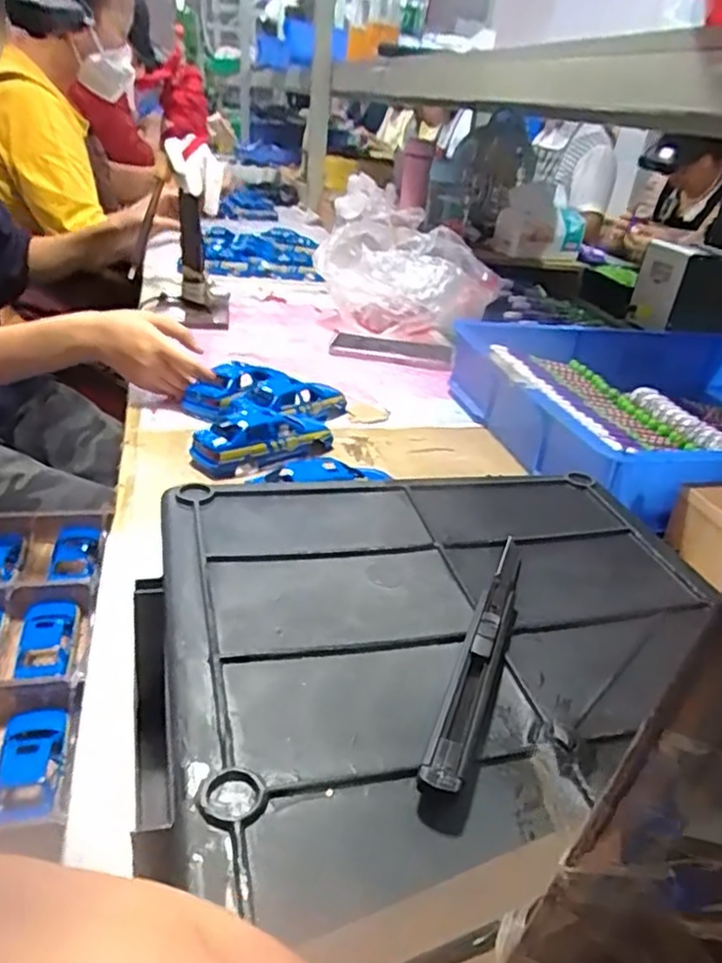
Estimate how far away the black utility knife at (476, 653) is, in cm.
29.0
